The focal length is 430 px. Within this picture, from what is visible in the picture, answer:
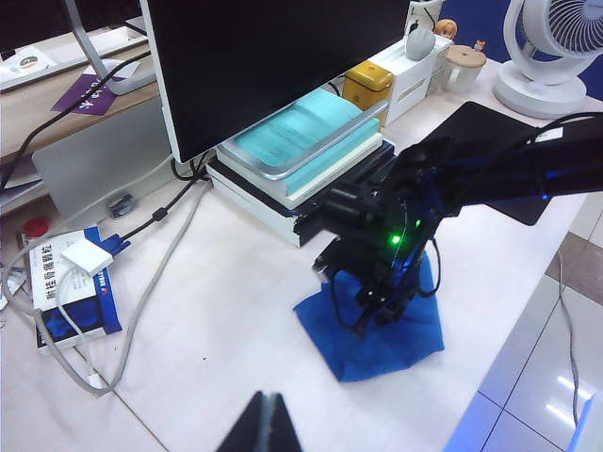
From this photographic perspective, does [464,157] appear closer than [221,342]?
Yes

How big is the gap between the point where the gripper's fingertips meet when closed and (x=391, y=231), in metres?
0.362

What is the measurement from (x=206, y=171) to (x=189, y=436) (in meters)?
0.446

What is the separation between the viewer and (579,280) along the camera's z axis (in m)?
1.784

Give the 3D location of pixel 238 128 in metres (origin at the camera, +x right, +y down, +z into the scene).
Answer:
(-0.096, -0.134, 0.582)

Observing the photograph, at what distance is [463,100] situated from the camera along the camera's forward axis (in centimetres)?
103.1

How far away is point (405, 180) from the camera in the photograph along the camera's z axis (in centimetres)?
39.8

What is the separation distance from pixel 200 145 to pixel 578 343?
161.3cm

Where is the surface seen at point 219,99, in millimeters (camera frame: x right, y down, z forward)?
(-111, -157, 527)

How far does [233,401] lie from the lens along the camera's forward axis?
52.0 centimetres

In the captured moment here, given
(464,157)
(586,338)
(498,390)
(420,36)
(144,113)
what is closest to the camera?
(464,157)

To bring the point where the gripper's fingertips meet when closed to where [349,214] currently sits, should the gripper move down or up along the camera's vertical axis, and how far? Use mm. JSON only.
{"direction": "up", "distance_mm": 52}

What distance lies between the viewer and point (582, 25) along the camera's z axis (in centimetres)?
82.7

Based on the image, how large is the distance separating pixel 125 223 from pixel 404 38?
2.247 ft

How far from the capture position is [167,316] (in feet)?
1.948

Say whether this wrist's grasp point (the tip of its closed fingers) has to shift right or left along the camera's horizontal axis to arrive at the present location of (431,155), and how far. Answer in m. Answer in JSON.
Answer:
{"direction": "right", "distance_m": 0.122}

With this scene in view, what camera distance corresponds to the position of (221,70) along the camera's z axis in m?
0.507

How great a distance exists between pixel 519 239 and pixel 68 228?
0.736 m

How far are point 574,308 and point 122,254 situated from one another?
5.553ft

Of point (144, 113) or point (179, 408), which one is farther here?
point (144, 113)

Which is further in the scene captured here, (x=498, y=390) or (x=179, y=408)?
(x=498, y=390)

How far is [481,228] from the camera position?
74.7 cm

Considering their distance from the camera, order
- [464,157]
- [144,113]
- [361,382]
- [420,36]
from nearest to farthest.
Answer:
[464,157], [361,382], [144,113], [420,36]

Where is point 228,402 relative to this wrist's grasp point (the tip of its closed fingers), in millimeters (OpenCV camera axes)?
(-89, 175, 425)

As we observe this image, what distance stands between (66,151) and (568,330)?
1.727 metres

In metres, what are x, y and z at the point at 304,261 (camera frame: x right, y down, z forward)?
(-0.007, 0.054, 0.674)

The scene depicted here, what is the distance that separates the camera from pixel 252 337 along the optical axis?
580 millimetres
